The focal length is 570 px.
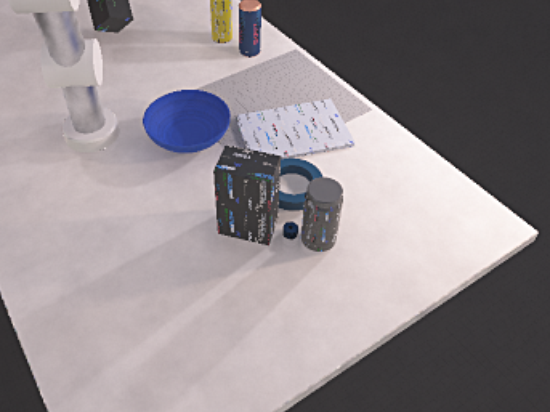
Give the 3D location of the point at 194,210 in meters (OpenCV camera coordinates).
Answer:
(-0.151, 0.008, 1.062)

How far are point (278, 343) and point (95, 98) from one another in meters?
0.592

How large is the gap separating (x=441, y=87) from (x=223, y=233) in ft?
6.500

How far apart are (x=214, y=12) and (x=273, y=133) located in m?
0.387

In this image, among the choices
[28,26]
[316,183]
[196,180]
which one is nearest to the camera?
[316,183]

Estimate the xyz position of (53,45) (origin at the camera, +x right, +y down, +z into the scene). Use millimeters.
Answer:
(-388, -281, 956)

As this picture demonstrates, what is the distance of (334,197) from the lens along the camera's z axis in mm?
915

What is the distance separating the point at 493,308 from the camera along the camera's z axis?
1940mm

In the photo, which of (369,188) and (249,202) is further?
(369,188)

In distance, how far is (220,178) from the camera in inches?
35.92

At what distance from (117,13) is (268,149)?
0.532 meters

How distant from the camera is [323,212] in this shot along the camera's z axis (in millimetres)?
922

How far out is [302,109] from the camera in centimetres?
124.4

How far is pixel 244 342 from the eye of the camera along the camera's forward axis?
896 mm

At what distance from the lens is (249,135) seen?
1186 millimetres

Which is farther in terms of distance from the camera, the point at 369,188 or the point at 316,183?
the point at 369,188

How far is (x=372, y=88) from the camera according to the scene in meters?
2.675
